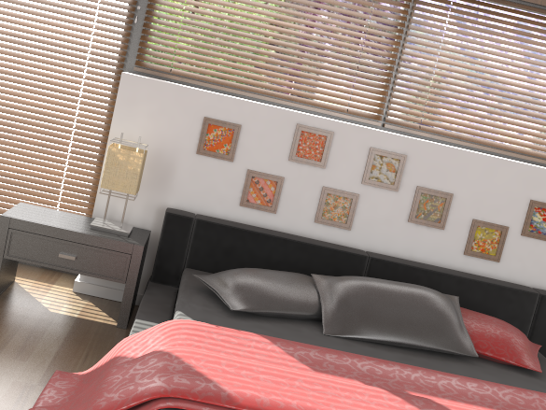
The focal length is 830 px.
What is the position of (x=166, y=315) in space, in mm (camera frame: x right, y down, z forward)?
(-487, 503, 3774)

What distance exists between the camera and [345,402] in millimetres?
2745

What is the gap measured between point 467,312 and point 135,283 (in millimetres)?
1603

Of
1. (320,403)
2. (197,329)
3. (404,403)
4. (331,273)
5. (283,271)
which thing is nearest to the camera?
(320,403)

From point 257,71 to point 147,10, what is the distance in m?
0.69

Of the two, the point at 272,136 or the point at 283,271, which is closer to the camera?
the point at 283,271

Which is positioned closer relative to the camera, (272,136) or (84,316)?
(84,316)

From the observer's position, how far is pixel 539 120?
188 inches

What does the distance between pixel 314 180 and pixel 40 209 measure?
144 cm

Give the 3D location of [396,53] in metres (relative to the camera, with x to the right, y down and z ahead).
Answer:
(0.69, -0.85, 4.65)

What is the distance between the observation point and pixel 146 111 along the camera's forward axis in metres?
4.30

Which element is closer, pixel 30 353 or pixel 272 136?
pixel 30 353

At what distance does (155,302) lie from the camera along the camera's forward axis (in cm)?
393

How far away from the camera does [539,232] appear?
4530 mm

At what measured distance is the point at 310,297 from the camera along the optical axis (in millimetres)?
3805

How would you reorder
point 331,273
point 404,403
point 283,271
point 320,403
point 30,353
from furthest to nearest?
1. point 331,273
2. point 283,271
3. point 30,353
4. point 404,403
5. point 320,403

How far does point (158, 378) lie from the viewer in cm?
260

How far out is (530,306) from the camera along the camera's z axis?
4398 millimetres

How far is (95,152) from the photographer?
4.58 m

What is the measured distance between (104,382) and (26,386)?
0.53 m

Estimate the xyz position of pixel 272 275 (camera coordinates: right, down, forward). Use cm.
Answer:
(-1, 33, 384)

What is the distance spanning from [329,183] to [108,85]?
135cm

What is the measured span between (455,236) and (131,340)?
6.71 ft
